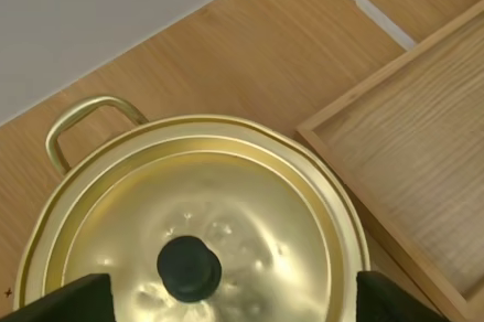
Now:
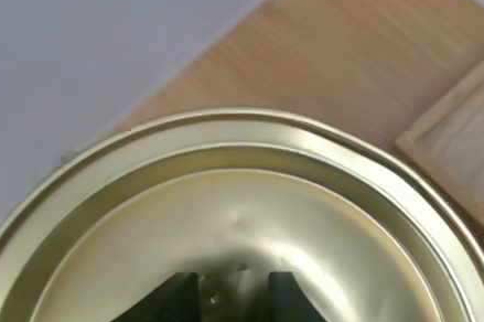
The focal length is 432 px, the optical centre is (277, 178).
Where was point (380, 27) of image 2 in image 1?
[299, 39]
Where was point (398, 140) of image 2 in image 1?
[298, 127]
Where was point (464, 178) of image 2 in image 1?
[354, 167]
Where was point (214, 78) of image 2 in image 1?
[148, 66]
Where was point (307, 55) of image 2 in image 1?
[233, 55]
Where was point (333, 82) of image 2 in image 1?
[253, 79]
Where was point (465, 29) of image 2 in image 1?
[369, 49]
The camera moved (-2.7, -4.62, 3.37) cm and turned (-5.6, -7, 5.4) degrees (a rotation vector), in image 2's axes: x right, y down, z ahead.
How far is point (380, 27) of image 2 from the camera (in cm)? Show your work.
In image 1: (299, 39)
Lens distortion: small
Without the rotation = (299, 39) rotated by (5.6, 7, -5.4) degrees = (338, -15)
Shift in x = 338 - 380 = -42 px
Pixels from centre = 338 - 277 = 61 px
Depth = (focal length * move right - pixels from centre * move ahead) / shift = (432 * (-2.7) - 61 * 3.37) / (-42) = (-1166.4 - 205.57) / (-42) = -1371.97 / (-42) = 32.7 cm
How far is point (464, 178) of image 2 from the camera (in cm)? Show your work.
In image 1: (354, 167)
Lens distortion: small
Without the rotation = (354, 167) rotated by (5.6, 7, -5.4) degrees = (407, 113)
Shift in y = 113 - 178 = -65 px
Pixels from centre = 113 - 178 = -65 px
Depth = (focal length * move down - pixels from centre * move ahead) / shift = (432 * (-4.62) - (-65) * 3.37) / (-65) = (-1995.84 - (-219.05)) / (-65) = -1776.79 / (-65) = 27.3 cm
